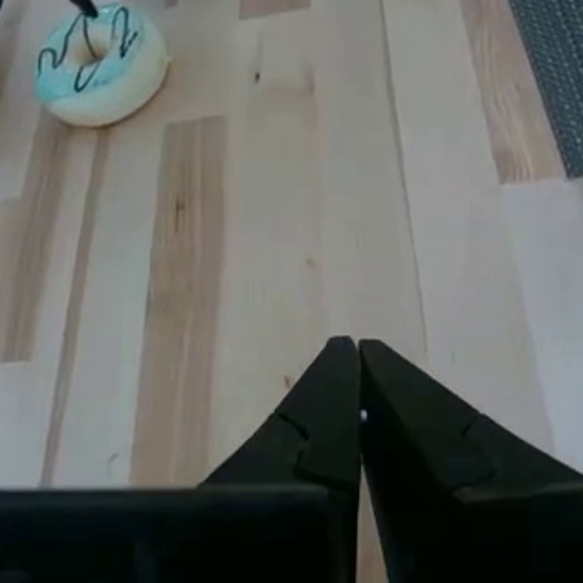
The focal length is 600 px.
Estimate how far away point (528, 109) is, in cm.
30.1
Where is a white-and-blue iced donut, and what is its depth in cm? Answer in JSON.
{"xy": [103, 59], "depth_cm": 34.4}
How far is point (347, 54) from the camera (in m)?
0.344
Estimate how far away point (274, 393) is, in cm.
26.3
